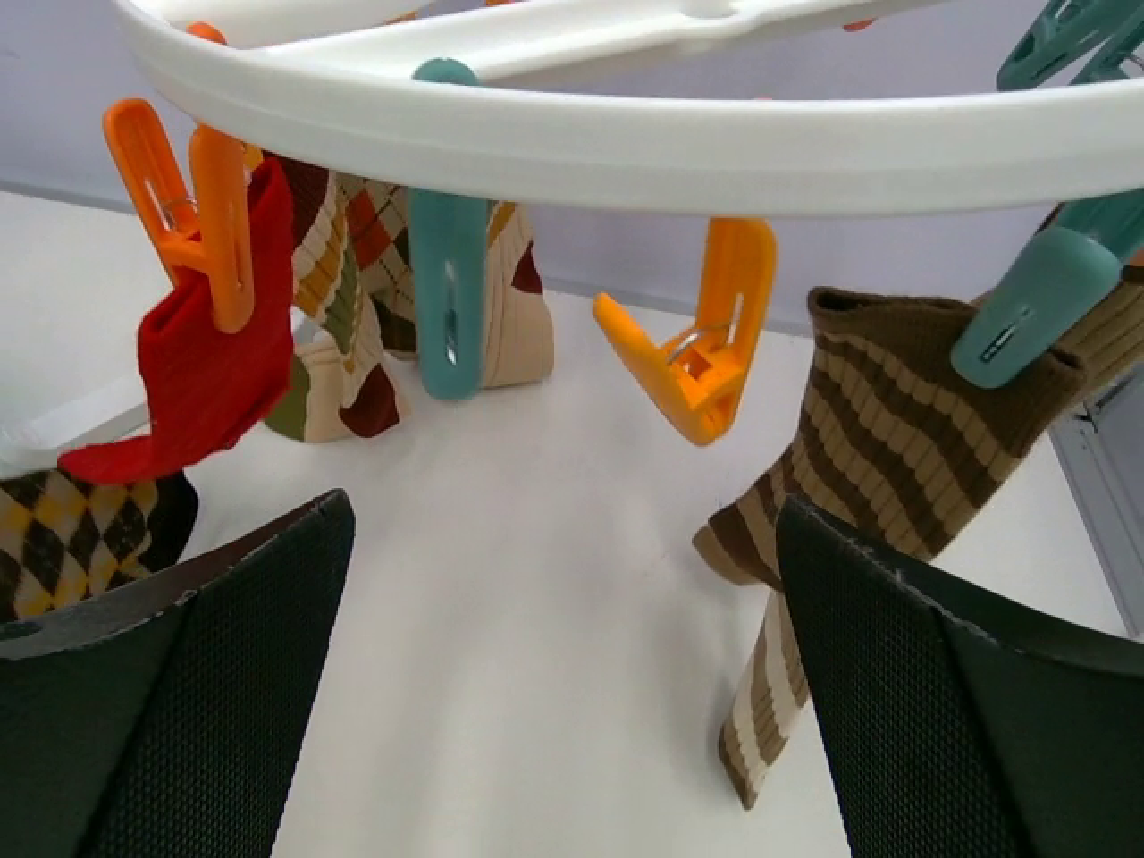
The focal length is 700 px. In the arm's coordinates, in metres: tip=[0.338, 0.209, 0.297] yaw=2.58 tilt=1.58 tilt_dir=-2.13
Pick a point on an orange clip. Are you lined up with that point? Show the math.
Orange clip: pixel (165, 206)
Spot straight below the gripper: (512, 812)
Error right in the picture ≈ -0.103 m
Error up in the picture ≈ 0.071 m
Picture right, in the arm's axes = (cos(yaw), sin(yaw)) = (cos(2.58), sin(2.58)) = (-0.846, 0.533)
Picture up, in the arm's axes = (-sin(yaw), cos(yaw)) = (-0.533, -0.846)
Move = error right × picture right + error up × picture up = -0.103 × (-0.846, 0.533) + 0.071 × (-0.533, -0.846) = (0.049, -0.115) m
New position = tip + move = (0.338, 0.209) + (0.049, -0.115) = (0.387, 0.094) m
Length of the move = √(0.049² + (-0.115)²) = 0.125 m
Lined up (within 0.02 m)? 0.125 ≥ 0.02, so no
